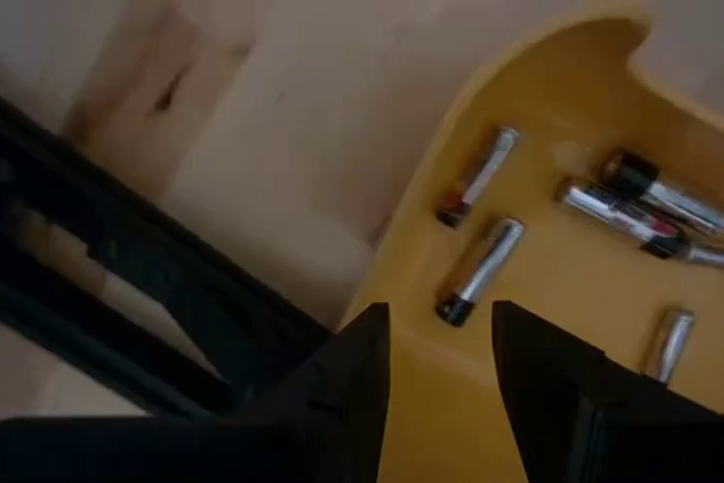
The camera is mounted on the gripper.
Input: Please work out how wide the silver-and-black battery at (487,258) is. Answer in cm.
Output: 1.4 cm.
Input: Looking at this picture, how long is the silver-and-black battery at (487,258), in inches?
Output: 2.0 in.
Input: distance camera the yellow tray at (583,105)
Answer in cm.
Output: 15.3 cm.
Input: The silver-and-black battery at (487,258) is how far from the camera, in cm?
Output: 17.5 cm.
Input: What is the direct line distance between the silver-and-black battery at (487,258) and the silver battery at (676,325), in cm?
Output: 8.6 cm.
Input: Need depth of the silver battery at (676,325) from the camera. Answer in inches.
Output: 7.1 in.
